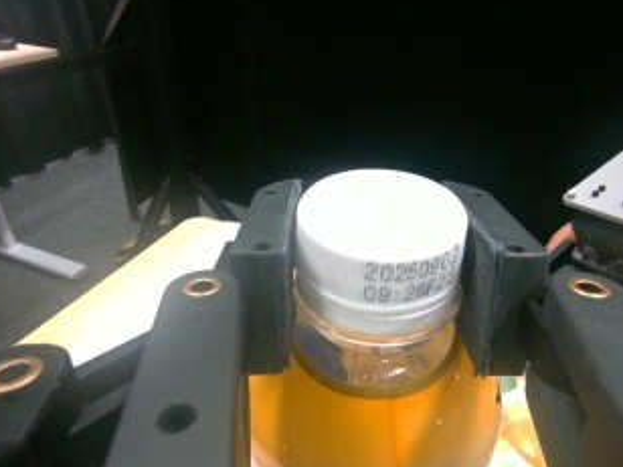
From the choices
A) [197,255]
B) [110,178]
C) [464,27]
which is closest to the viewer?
[197,255]

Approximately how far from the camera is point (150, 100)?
4.665 ft

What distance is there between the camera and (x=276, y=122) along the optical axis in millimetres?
1378

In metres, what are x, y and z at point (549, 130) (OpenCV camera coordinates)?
(0.500, -0.217, 0.887)

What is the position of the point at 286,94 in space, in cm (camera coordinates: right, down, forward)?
(-7.3, -41.7, 131.8)

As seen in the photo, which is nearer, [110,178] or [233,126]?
[233,126]

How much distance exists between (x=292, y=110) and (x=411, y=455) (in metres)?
1.313

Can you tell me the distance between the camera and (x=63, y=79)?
2.246 m

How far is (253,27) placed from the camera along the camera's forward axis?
1.292m

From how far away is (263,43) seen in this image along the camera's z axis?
1.293m

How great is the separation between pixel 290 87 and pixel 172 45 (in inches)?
15.30

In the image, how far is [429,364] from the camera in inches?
3.42

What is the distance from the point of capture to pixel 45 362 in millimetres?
64

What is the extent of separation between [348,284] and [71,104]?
2644mm

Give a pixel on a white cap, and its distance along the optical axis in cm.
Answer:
(381, 225), 8.6 cm

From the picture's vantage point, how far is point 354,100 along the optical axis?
1.191m
